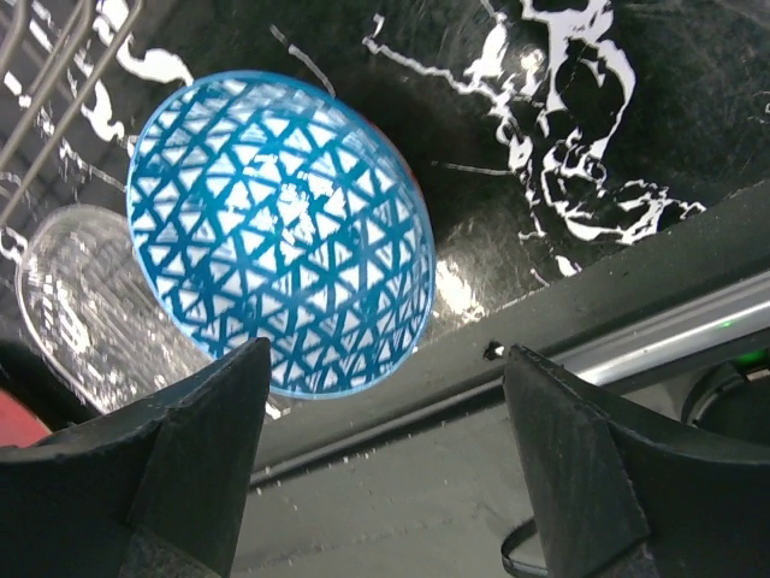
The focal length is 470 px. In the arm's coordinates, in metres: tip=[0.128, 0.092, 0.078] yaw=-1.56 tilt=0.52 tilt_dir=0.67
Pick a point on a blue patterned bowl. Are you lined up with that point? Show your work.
Blue patterned bowl: at (279, 222)
Going straight down, the gripper lands at: (403, 325)
Error right in the image: about -0.069 m
Error up in the image: about 0.020 m
Image right, in the arm's axes = (cos(yaw), sin(yaw)) = (cos(-1.56), sin(-1.56)) = (0.011, -1.000)
Image up, in the arm's axes = (-sin(yaw), cos(yaw)) = (1.000, 0.011)
Move = error right * image right + error up * image up = -0.069 * (0.011, -1.000) + 0.020 * (1.000, 0.011) = (0.019, 0.069) m
Target = tip + move = (0.128, 0.092) + (0.019, 0.069) = (0.147, 0.161) m
Length of the move = sqrt(0.019^2 + 0.069^2) = 0.072 m
Lined up (within 0.02 m)? 0.072 >= 0.02, so no
